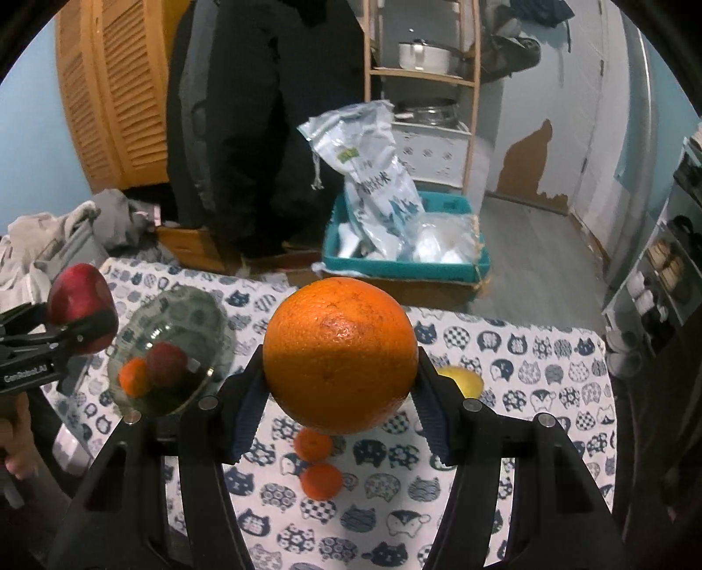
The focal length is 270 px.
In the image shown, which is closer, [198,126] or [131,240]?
[198,126]

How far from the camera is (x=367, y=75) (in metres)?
0.545

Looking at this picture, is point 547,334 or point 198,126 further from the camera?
point 198,126

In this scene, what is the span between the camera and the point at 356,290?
3.89 inches

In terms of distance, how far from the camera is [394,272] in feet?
1.748

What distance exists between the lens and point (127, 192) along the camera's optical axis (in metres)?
0.832

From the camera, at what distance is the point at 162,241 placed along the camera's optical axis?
0.954 m

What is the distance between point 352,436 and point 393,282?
1.088ft

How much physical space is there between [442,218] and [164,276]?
1.942 feet

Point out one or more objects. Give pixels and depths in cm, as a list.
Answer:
- cat-print tablecloth (526,381): 31.3 cm
- small red apple (166,358): 31.3 cm
- plate (197,307): 44.3 cm
- teal bin (407,259): 55.3 cm
- wooden shelf (420,74): 52.0 cm
- small orange (133,376): 29.8 cm

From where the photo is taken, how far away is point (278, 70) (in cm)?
44.0

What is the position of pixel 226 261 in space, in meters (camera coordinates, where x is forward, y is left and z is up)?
(0.958, 0.427, 0.084)

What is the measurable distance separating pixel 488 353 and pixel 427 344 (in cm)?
9.7

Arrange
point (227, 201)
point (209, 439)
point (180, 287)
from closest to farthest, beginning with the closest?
point (209, 439) → point (180, 287) → point (227, 201)

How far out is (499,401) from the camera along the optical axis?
30.6 cm

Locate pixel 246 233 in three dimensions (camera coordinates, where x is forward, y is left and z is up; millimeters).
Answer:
(659, 238, 128)

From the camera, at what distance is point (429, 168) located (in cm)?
66.4

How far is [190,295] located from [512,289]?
1.079 meters
